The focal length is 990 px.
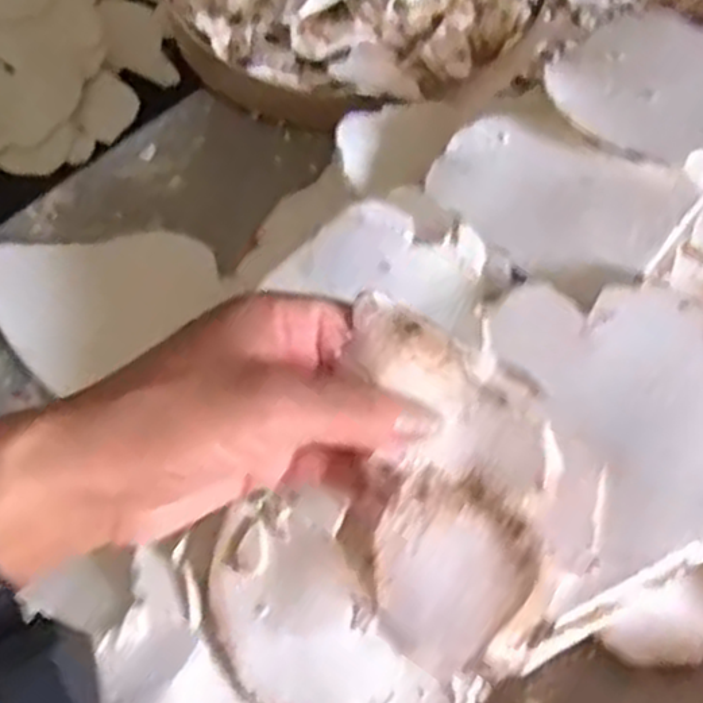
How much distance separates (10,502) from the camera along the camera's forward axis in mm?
282

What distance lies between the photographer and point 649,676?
45.8 centimetres

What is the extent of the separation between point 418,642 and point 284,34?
518 mm

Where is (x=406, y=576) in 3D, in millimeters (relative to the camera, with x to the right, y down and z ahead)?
(18, 74, 329)

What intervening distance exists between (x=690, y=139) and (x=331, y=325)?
0.32 meters

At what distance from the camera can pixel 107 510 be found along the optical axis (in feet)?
0.97

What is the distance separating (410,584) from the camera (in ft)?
1.08

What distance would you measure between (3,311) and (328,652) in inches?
11.84

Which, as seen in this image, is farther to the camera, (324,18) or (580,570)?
(324,18)

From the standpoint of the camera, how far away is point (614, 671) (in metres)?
0.46

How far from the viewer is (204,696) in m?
0.42

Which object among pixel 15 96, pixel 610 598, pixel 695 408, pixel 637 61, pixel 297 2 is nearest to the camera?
pixel 610 598

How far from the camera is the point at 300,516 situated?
1.435ft

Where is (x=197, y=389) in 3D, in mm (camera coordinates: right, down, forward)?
(-45, 11, 290)

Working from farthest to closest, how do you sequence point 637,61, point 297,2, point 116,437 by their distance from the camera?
point 297,2 > point 637,61 > point 116,437

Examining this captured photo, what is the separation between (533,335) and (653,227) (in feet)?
0.36

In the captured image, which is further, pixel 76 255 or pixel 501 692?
pixel 76 255

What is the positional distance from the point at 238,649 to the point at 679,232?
305 mm

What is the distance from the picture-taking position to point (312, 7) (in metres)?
0.70

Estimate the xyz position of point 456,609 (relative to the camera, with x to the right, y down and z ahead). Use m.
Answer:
(0.034, 0.083, 0.323)

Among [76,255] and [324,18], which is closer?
[76,255]

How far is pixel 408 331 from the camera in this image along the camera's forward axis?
0.32 metres

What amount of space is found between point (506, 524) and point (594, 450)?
4.98 inches
